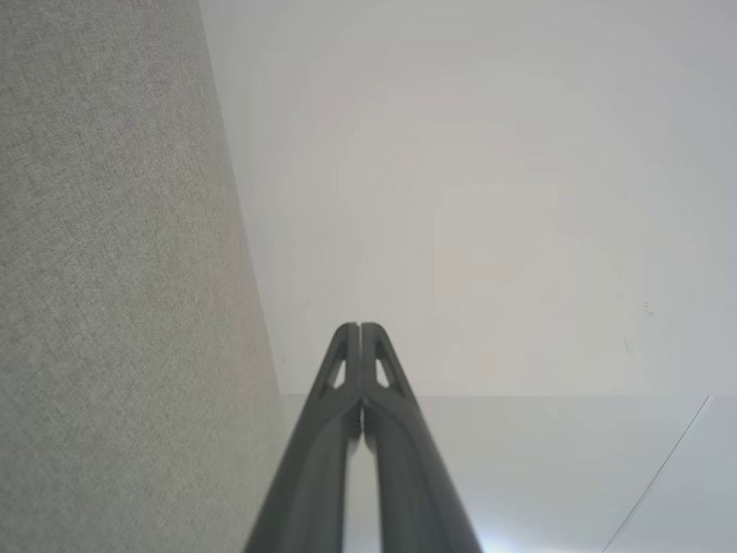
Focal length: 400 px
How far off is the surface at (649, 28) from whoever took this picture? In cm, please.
About 42.2 cm from the camera.
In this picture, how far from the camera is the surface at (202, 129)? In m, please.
It's roughly 0.318 m from the lens.
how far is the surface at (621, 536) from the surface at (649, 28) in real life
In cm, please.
roughly 107.3 cm
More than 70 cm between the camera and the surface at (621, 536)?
Yes.
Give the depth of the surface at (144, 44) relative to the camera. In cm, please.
It's roughly 23.0 cm from the lens.
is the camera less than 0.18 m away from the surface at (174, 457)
No.
